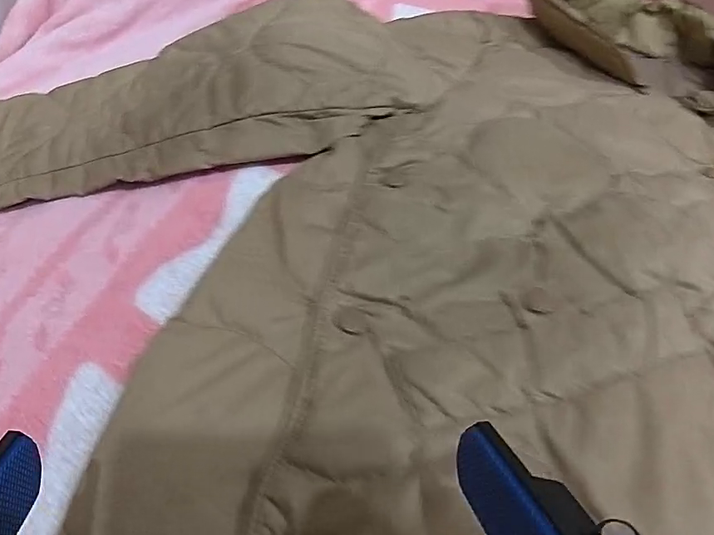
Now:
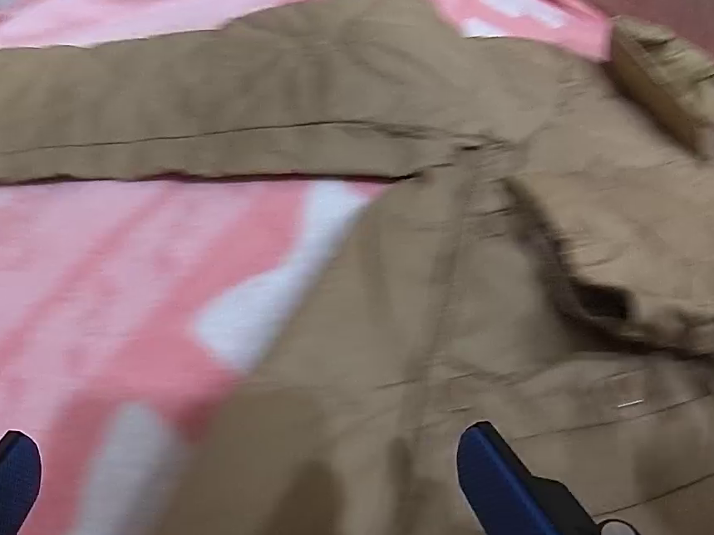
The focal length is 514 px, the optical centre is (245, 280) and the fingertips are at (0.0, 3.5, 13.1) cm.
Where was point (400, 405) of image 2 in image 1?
[298, 333]
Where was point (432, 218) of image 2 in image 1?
[339, 180]
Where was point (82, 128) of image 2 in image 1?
[45, 159]
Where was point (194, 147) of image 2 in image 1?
[132, 159]
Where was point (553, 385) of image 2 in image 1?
[452, 301]
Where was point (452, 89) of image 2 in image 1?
[358, 69]
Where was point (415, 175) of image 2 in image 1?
[327, 149]
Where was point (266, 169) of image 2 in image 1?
[196, 166]
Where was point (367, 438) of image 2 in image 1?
[266, 362]
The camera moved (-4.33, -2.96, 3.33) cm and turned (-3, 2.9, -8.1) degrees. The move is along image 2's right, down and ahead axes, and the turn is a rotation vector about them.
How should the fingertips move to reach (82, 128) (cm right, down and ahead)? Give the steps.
In image 1: (45, 159)
Lens distortion: too large to triangulate
Depth by eye ≈ 26.8 cm
Right of the camera ≈ -9.1 cm
Down from the camera ≈ -8.5 cm
From the fingertips = (right, down, depth) − fingertips = (-9.1, -8.5, 26.8) − (0.0, 3.5, 13.1) = (-9.1, -12.0, 13.7) cm
Is that point where the fingertips would close? no
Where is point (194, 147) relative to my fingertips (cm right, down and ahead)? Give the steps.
In image 1: (132, 159)
Lens distortion: small
Corrected for the turn = (132, 159) rotated by (3, -2.9, 8.1) degrees = (123, 112)
Parallax in x = 123 − 194 = -71 px
Pixels from centre = 123 − 245 = -122 px
Depth = (focal length × move right − pixels from centre × move ahead) ÷ parallax = (514 × (-4.33) − (-122) × 3.33) ÷ (-71) = (-2225.62 − (-406.26)) ÷ (-71) = -1819.36 ÷ (-71) = 25.6 cm
Right of the camera ≈ -2.6 cm
Down from the camera ≈ -6.8 cm
From the fingertips = (right, down, depth) − fingertips = (-2.6, -6.8, 25.6) − (0.0, 3.5, 13.1) = (-2.6, -10.3, 12.5) cm
Is that point where the fingertips would close? no
